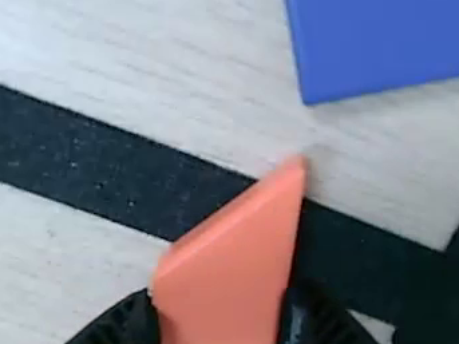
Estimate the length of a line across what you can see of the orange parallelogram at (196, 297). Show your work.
True size ≈ 2.6 cm
Edge pixels: (148, 289), (279, 312)
Size in pixels = √((279 − 148)² + (312 − 289)²) = 133 px
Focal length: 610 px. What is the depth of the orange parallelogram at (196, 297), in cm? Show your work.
Distance = focal length × true size / size in pixels = 610 × 2.6 / 133 = 11.9 cm
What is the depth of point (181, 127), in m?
0.108
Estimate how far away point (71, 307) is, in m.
0.127
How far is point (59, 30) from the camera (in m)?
0.101
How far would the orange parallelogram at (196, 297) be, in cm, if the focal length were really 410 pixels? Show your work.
Distance = focal length × true size / size in pixels = 410 × 2.6 / 133 = 8.0 cm
